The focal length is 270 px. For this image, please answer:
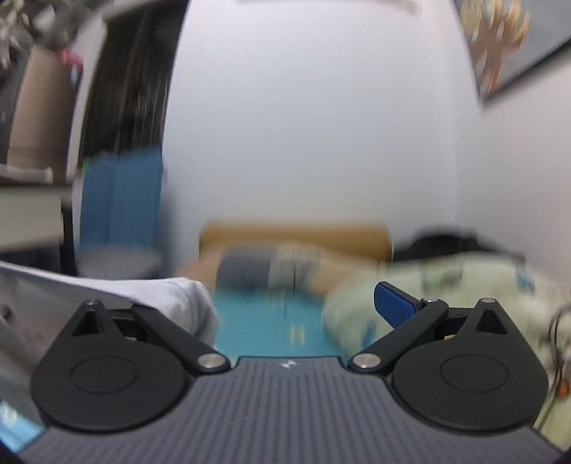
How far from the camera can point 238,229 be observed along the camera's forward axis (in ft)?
3.764

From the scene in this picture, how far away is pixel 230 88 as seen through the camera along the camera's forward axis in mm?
1218

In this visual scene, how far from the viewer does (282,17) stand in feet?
3.799

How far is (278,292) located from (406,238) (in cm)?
69.9

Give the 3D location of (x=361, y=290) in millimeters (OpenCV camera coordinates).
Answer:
(133, 128, 472)

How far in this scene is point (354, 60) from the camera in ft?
3.737

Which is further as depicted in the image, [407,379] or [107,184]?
[107,184]

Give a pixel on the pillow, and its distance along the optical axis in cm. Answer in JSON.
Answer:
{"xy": [271, 268], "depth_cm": 79.9}

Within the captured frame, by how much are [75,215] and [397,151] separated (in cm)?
200.4

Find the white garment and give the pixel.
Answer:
[171,296]

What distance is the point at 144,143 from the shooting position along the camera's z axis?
1.404 metres

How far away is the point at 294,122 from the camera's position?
1.193m

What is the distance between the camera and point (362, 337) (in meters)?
0.399

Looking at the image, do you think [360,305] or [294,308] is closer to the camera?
[360,305]

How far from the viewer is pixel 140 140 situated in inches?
55.44

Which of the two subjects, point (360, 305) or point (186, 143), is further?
point (186, 143)

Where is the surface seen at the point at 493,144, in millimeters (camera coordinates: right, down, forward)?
(780, -298, 769)

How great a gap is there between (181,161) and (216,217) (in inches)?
13.94

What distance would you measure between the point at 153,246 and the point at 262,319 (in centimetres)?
70.6
